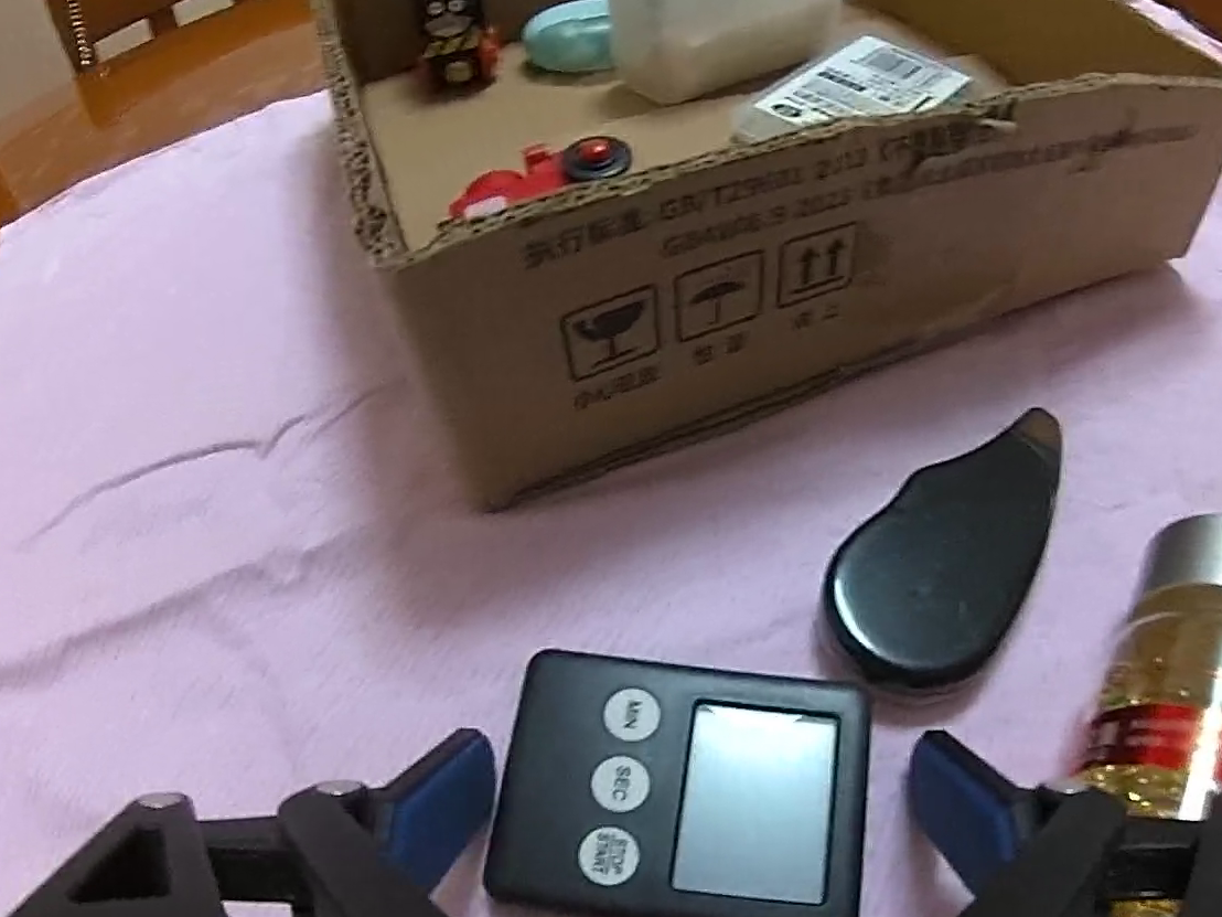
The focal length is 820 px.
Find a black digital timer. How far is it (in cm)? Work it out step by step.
Pixel: (687, 813)
Endpoints: (504, 775), (863, 817)
Size in the image = √((863 − 504)² + (817 − 775)²) = 361 px
True size ≈ 6.7 cm
Distance = focal length × true size ÷ size in the image = 820 × 6.7 ÷ 361 = 15.2 cm
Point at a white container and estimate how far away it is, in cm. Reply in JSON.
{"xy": [726, 19], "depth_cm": 24.0}
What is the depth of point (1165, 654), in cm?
12.7
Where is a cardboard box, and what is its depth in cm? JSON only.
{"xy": [825, 273], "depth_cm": 17.2}
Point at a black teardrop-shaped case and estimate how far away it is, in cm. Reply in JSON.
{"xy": [946, 571], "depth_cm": 16.2}
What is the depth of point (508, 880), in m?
0.135
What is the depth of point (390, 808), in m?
0.110
